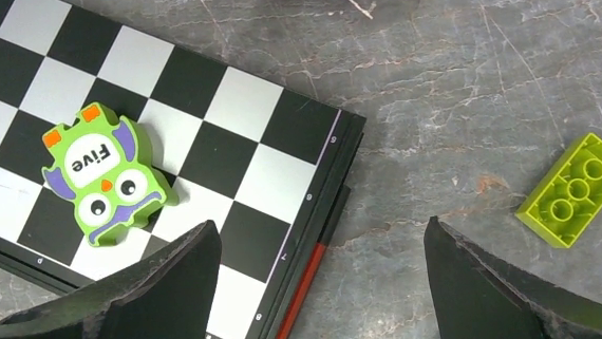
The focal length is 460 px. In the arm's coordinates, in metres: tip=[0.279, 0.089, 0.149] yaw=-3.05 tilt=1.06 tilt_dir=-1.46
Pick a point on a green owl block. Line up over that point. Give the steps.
Green owl block: at (102, 177)
Going straight down, the gripper lands at: (332, 243)
Gap right in the image ≈ -0.120 m
Gap up in the image ≈ 0.033 m
Image right, in the arm's axes = (cos(yaw), sin(yaw)) = (cos(-3.05), sin(-3.05)) = (-0.996, -0.091)
Image up, in the arm's axes = (-sin(yaw), cos(yaw)) = (0.091, -0.996)
Move = gap right · image right + gap up · image up = -0.120 · (-0.996, -0.091) + 0.033 · (0.091, -0.996) = (0.123, -0.022) m
New position = tip + move = (0.279, 0.089) + (0.123, -0.022) = (0.402, 0.067) m
Length of the move = √(0.123² + (-0.022)²) = 0.125 m
Lined up before moving (within 0.02 m)? 0.125 ≥ 0.02, so no
